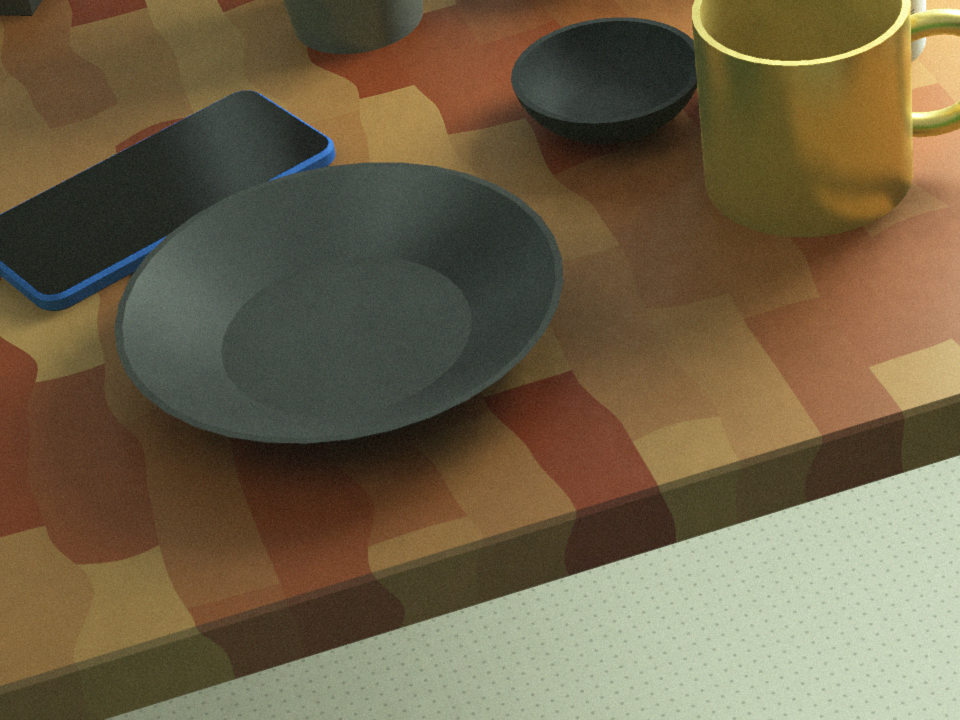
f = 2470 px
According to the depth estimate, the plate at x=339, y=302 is 973 millimetres from the camera.
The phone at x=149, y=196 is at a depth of 1039 millimetres.
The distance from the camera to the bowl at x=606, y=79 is 1071 millimetres.
